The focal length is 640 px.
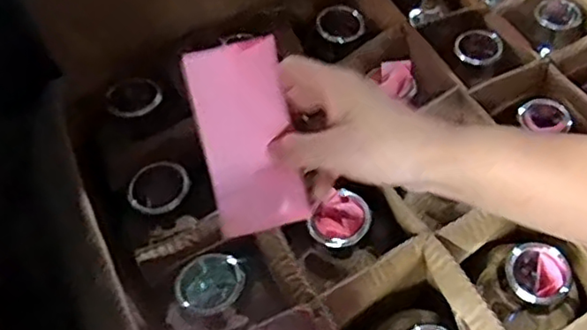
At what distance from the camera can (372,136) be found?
373 millimetres

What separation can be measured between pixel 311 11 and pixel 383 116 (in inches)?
16.15

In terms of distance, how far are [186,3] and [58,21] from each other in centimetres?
11.5

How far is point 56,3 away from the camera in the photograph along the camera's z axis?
0.638m

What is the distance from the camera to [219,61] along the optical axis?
384mm

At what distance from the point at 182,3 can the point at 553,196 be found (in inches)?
17.36

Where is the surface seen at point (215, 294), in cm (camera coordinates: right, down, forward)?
(-5.6, 9.8, 50.4)

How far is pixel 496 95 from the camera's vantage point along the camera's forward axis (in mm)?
604

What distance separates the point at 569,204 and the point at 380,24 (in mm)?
408

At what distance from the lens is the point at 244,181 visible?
417 mm

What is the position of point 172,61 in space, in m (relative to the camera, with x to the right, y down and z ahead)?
(-0.117, -0.104, 0.683)

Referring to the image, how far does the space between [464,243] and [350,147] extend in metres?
0.191

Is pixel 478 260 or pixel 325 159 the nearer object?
pixel 325 159

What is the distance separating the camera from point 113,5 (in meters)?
0.651

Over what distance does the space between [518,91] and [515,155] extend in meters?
0.277

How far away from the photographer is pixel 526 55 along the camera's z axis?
624mm

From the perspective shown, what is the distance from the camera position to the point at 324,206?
0.539 meters

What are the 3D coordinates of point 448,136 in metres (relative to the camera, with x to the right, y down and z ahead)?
(0.090, -0.017, 0.364)

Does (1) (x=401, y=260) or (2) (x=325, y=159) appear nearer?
(2) (x=325, y=159)

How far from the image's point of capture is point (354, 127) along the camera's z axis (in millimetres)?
377
